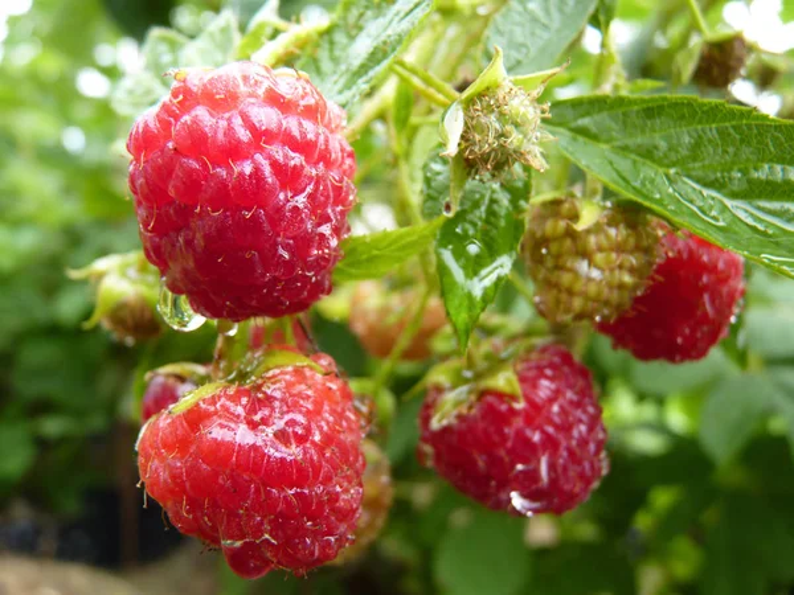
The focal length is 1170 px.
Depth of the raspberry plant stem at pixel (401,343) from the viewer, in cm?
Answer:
Approximately 13.3 cm.
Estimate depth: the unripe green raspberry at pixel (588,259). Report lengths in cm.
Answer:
Approximately 11.1 cm.
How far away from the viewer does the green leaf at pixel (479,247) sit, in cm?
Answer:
Approximately 10.5 cm.
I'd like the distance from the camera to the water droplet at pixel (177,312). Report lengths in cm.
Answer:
Approximately 10.7 cm.
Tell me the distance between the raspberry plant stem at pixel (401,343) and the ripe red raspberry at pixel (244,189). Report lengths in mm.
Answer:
Approximately 42 mm.
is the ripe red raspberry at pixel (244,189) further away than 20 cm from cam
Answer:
No.
